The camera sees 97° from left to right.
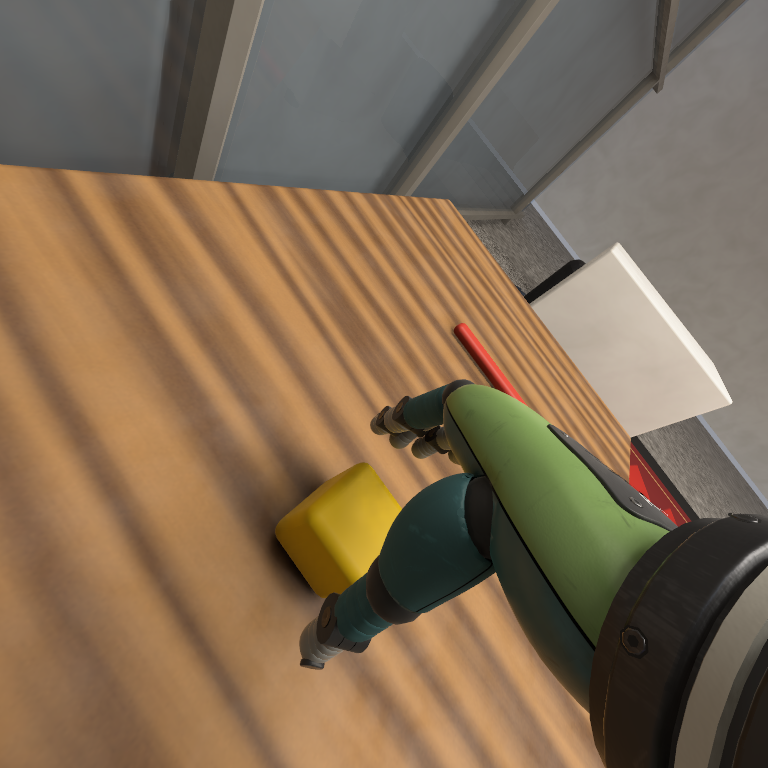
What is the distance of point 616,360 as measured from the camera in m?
1.73

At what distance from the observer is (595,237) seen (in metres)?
5.96

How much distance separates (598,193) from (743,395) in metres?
4.16

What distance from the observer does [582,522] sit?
2.78 inches

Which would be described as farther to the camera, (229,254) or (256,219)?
(256,219)

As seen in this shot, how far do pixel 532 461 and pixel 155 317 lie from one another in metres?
0.27

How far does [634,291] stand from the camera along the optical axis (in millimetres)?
1584

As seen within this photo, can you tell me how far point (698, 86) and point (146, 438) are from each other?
299.86 inches

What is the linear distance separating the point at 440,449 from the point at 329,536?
0.276 feet

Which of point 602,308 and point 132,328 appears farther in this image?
point 602,308

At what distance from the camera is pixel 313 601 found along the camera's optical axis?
22.3 cm

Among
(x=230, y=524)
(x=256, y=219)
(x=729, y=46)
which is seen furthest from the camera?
(x=729, y=46)

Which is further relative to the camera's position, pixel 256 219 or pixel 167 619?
pixel 256 219

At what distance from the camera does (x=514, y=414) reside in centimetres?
10.8

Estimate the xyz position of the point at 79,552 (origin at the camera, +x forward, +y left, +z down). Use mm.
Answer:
(170, 153, 85)

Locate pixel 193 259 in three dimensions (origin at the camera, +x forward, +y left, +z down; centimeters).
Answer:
(29.2, 16.5, -10.8)

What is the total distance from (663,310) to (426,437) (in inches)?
76.93

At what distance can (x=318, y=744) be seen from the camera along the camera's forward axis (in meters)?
0.19

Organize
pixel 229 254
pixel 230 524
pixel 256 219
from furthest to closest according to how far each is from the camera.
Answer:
pixel 256 219 > pixel 229 254 > pixel 230 524

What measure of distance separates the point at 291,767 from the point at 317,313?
1.073ft

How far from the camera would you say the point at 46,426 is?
0.607 feet

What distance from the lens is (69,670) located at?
151 mm

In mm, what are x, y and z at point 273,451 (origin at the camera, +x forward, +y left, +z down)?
(254, 83, 51)
